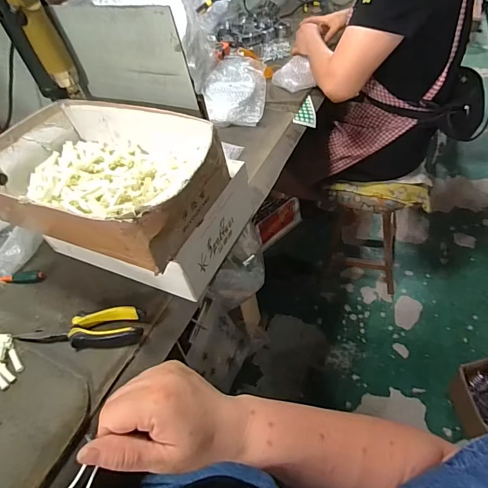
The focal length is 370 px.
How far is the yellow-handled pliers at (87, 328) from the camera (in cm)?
48.9
